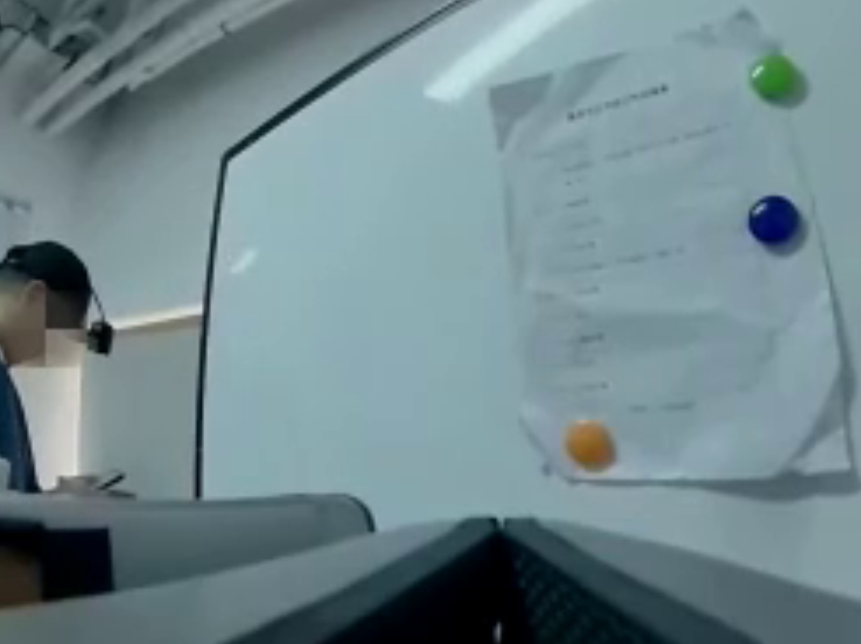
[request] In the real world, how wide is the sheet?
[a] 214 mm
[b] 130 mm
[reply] [a]
